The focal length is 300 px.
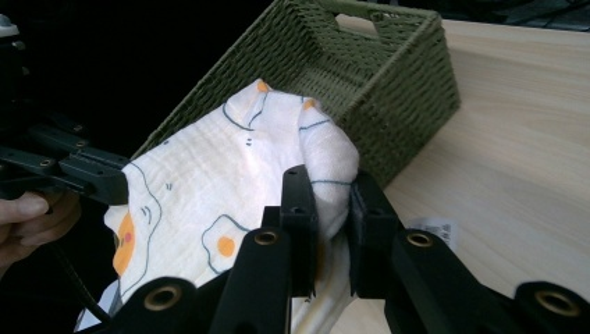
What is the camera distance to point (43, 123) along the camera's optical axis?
0.698ft

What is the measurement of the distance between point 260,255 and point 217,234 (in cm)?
8.6

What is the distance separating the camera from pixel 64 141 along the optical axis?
0.655ft

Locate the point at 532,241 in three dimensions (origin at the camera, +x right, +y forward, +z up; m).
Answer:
(0.189, 0.239, -0.059)

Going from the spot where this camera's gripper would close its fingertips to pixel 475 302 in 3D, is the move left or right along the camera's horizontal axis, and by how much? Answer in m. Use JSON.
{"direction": "right", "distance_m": 0.021}

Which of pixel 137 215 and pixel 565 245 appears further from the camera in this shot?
pixel 565 245

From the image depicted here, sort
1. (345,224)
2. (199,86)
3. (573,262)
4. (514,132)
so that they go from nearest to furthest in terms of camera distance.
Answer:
(345,224) → (573,262) → (514,132) → (199,86)

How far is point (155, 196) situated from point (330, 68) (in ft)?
1.22

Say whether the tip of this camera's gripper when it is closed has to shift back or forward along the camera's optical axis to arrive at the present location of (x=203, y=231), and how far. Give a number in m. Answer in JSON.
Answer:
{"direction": "forward", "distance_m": 0.037}

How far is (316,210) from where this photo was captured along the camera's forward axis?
85mm

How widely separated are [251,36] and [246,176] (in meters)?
0.34

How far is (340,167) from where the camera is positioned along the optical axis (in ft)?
0.31

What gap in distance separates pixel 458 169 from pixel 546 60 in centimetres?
14.4

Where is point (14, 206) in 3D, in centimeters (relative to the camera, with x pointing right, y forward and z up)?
(-16.8, 18.0, -2.4)

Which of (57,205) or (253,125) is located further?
(57,205)

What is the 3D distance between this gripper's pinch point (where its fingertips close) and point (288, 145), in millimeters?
36

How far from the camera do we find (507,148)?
0.929 ft

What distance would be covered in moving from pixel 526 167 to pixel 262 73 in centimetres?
35.6

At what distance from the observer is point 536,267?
0.23 meters

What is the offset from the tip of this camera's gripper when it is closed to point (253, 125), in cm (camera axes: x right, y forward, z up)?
(-3.1, 5.6, 2.9)

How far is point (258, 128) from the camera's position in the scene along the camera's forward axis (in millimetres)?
166

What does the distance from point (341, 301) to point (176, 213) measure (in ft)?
0.36

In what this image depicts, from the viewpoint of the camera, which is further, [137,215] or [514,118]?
[514,118]

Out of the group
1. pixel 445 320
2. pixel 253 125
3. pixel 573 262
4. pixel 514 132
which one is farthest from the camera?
pixel 514 132

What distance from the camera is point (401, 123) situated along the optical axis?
0.952ft

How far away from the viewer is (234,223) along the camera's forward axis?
14.0 centimetres

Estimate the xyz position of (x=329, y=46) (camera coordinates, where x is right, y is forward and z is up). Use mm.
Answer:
(54, 470, 187)
